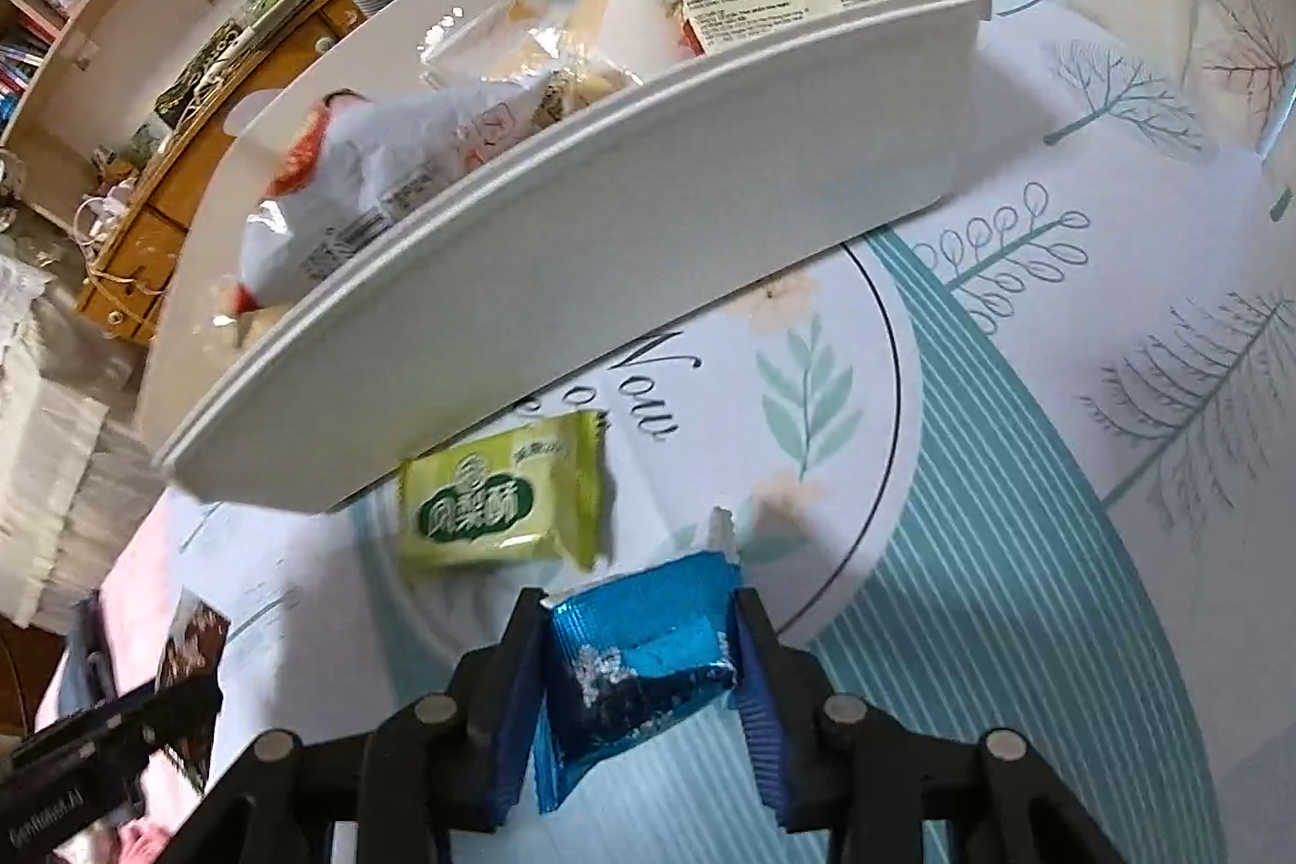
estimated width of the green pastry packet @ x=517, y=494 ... 4.1 cm
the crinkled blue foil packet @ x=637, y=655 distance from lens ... 10.3 cm
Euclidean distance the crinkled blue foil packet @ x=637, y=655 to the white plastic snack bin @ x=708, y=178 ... 11.5 cm
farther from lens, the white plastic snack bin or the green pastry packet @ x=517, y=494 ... The green pastry packet
